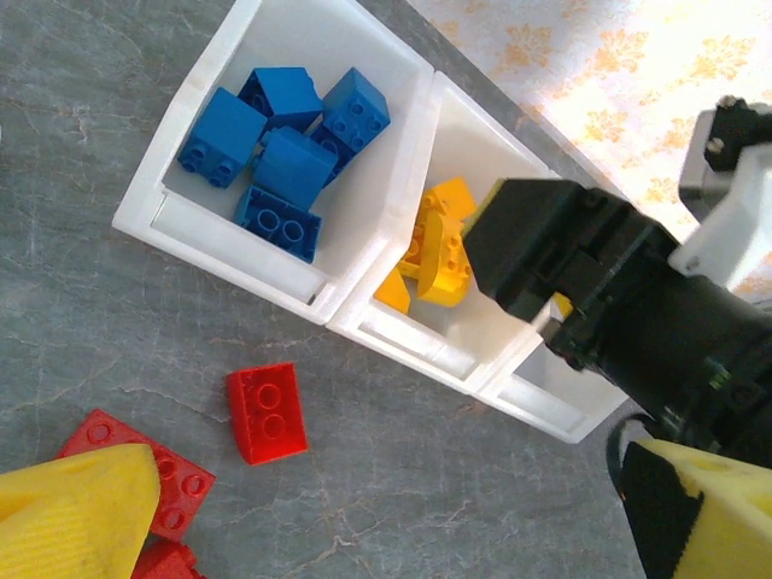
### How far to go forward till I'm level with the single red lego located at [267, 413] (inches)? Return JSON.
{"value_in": 4.9}

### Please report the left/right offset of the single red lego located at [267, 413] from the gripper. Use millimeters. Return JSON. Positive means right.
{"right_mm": -62}

